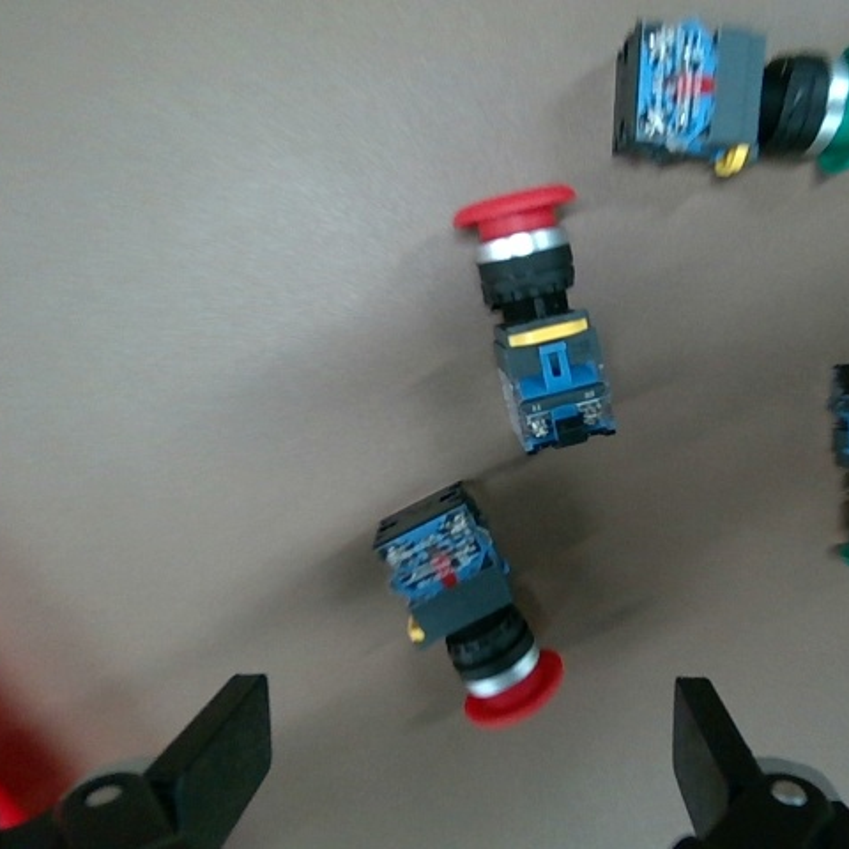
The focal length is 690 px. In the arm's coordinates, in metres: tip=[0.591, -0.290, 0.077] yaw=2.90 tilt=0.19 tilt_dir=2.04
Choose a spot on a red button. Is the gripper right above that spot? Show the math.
Red button: pixel (478, 611)
Going straight down, the gripper lands at: (461, 583)
Error right in the image ≈ 0.006 m
Error up in the image ≈ -0.010 m
Image right, in the arm's axes = (cos(yaw), sin(yaw)) = (cos(2.90), sin(2.90)) = (-0.971, 0.239)
Image up, in the arm's axes = (-sin(yaw), cos(yaw)) = (-0.239, -0.971)
Move = error right · image right + error up · image up = 0.006 · (-0.971, 0.239) + (-0.010) · (-0.239, -0.971) = (-0.003, 0.011) m
Target = tip + move = (0.591, -0.290) + (-0.003, 0.011) = (0.588, -0.279) m
Length of the move = √((-0.003)² + 0.011²) = 0.011 m
Lined up (within 0.02 m)? 0.011 < 0.02, so yes
